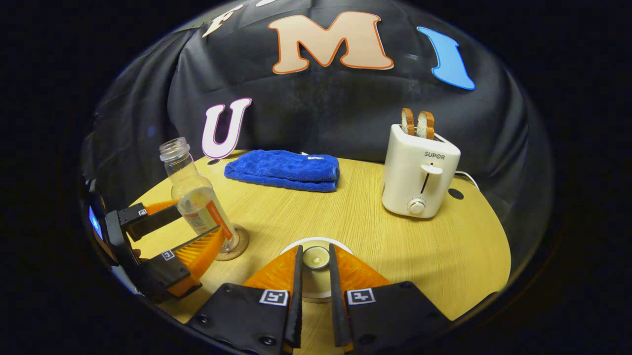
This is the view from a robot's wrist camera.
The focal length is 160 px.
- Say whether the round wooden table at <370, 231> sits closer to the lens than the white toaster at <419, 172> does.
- no
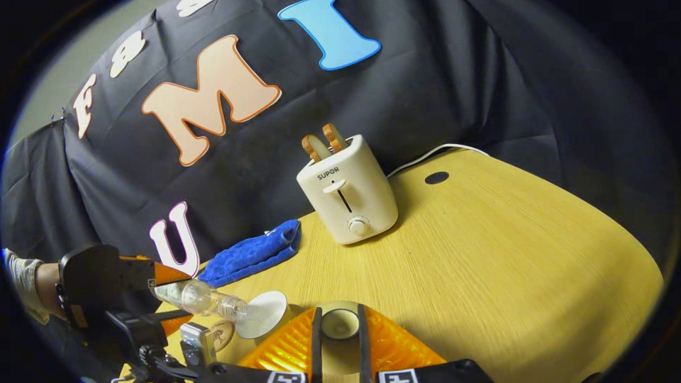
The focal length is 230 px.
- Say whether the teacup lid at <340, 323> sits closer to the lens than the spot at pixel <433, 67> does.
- yes
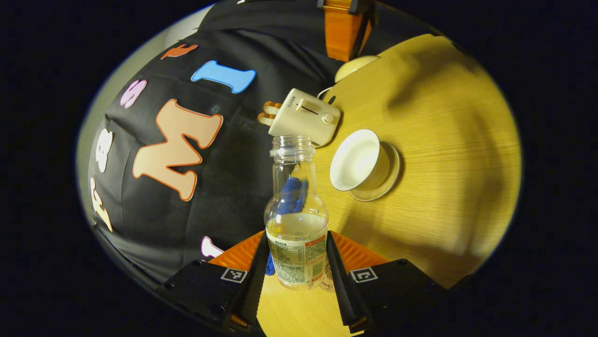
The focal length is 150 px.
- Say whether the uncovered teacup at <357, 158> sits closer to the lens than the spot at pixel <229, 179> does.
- yes
